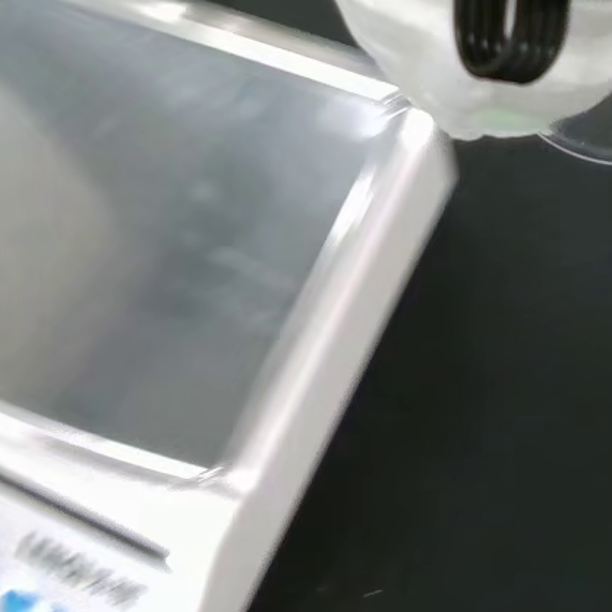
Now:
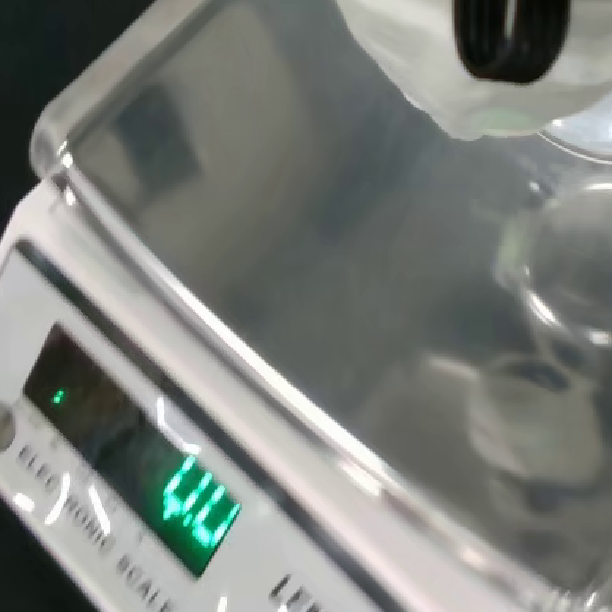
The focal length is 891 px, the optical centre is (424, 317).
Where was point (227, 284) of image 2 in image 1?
out of view
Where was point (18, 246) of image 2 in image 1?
out of view
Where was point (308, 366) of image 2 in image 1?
out of view
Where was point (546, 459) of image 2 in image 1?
[174, 394]
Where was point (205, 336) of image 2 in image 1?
out of view
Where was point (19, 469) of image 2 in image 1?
out of view
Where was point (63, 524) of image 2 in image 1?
out of view
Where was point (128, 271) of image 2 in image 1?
out of view
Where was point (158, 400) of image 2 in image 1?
out of view
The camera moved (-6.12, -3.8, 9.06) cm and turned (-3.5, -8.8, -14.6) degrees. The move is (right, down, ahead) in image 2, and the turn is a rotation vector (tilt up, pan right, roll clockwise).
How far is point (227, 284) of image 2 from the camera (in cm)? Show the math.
In image 1: out of view, so can't triangulate
Depth by eye ≈ 21.5 cm
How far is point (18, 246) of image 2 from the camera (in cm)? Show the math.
In image 1: out of view, so can't triangulate
Depth by eye ≈ 25.1 cm
